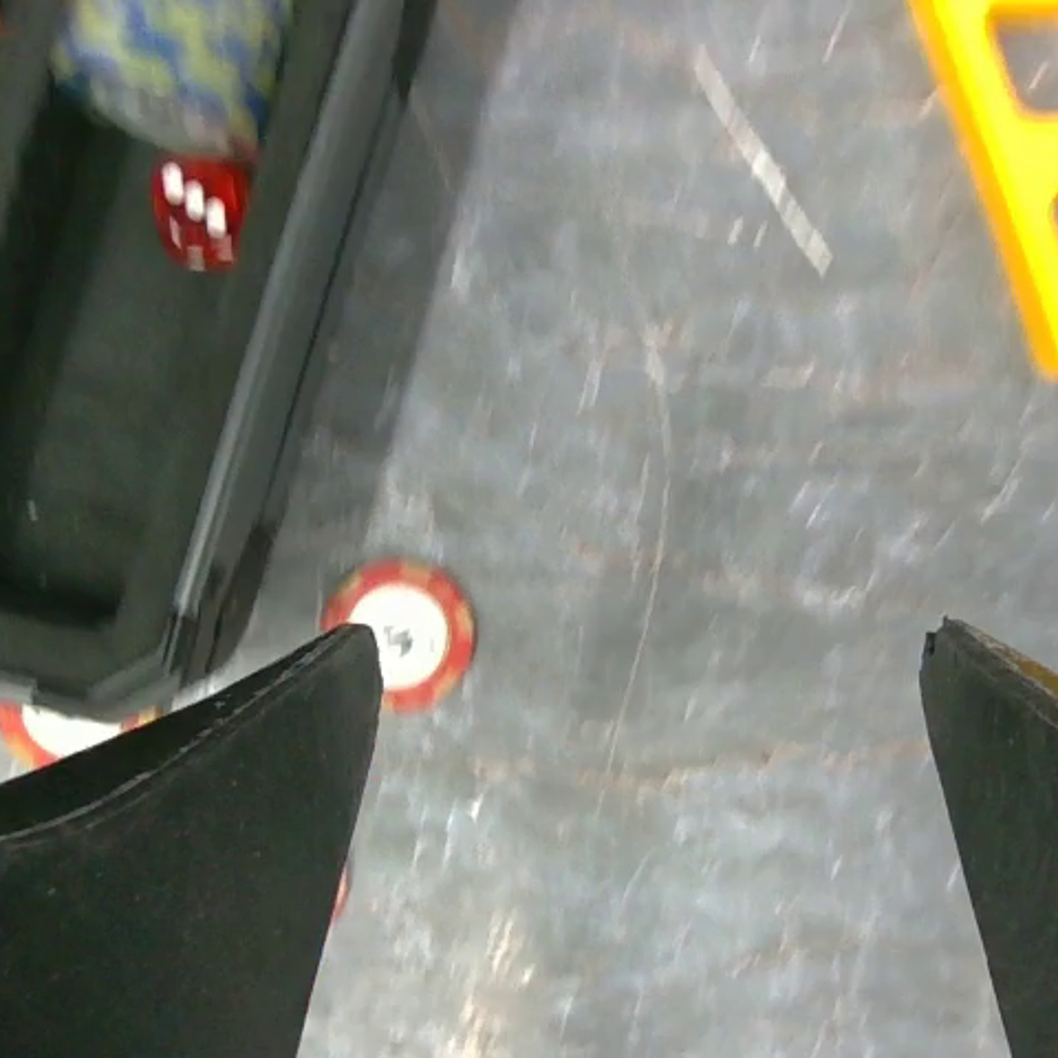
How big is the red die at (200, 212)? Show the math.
Real span ≈ 2.4 cm
Edge pixels: (200, 159), (200, 270)
Apparent span = 270 - 159 = 111 px
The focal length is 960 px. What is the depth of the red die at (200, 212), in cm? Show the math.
Distance = focal length × real span / apparent span = 960 × 2.4 / 111 = 20.8 cm
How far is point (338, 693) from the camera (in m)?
0.129
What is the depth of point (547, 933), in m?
0.264
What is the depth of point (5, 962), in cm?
6.4
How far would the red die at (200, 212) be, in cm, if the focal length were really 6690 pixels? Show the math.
Distance = focal length × real span / apparent span = 6690 × 2.4 / 111 = 144.6 cm
